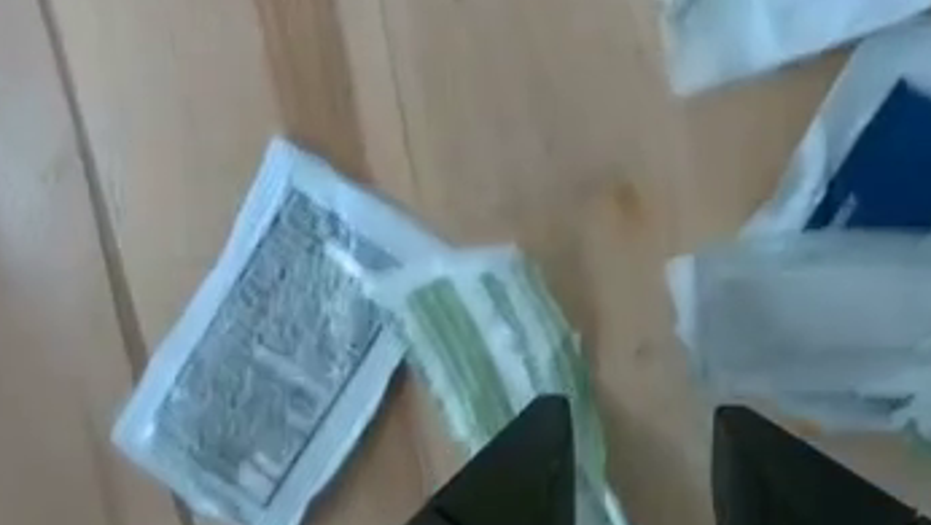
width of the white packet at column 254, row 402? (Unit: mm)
About 31 mm
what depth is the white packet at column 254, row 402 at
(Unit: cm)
About 12.8 cm
